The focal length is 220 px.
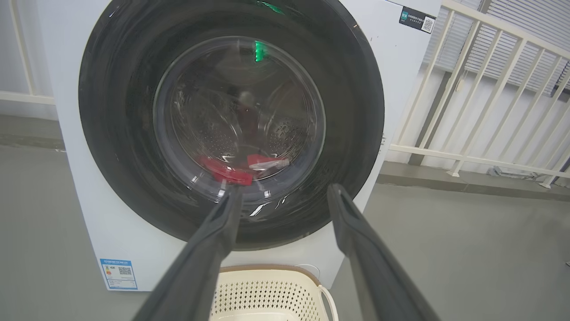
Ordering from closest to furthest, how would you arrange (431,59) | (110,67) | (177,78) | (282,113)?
1. (110,67)
2. (177,78)
3. (282,113)
4. (431,59)

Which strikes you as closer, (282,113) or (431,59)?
(282,113)

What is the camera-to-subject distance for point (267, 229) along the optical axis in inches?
17.91

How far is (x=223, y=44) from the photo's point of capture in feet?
1.087

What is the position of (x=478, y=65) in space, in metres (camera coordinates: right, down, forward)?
(1.202, -0.669, 1.280)

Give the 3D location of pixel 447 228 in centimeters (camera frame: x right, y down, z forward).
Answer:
(85.1, 29.5, 111.2)

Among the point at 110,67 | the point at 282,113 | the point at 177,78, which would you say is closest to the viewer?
the point at 110,67

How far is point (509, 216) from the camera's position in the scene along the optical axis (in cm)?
134.0

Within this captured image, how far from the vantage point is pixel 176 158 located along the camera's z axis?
42.1 cm

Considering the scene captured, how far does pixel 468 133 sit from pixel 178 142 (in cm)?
187.4

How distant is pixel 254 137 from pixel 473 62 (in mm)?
1567

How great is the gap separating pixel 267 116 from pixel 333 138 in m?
0.154

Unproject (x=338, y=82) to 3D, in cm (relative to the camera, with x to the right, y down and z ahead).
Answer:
(8.5, -14.6, 34.6)

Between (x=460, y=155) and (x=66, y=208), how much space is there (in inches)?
87.80

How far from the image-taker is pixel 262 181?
1.725 feet

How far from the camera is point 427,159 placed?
167.1 centimetres

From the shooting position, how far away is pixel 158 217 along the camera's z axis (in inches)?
16.04

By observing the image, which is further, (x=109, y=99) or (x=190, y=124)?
(x=190, y=124)

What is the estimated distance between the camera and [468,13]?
3.343 feet

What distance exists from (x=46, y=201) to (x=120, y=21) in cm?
93.3

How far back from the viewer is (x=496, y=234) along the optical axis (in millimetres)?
1137

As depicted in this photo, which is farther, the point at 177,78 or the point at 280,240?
the point at 280,240

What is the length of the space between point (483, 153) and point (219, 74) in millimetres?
2015
